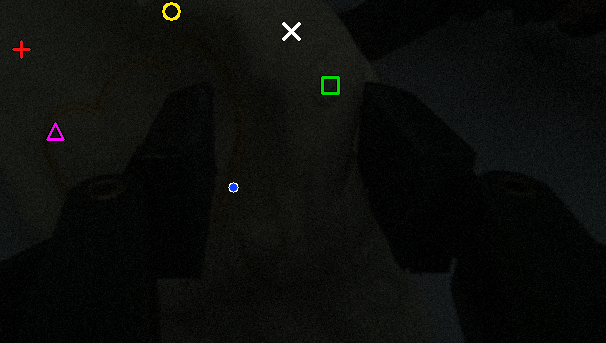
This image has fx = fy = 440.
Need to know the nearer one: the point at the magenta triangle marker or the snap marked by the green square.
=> snap marked by the green square
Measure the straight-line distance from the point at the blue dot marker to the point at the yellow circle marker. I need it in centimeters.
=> 5
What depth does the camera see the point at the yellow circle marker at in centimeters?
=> 11
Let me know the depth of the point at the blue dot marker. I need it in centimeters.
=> 11
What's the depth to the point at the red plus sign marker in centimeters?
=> 14
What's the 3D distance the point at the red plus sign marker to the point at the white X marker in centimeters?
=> 10
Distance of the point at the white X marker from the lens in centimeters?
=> 10
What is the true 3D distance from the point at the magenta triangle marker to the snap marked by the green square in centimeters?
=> 9
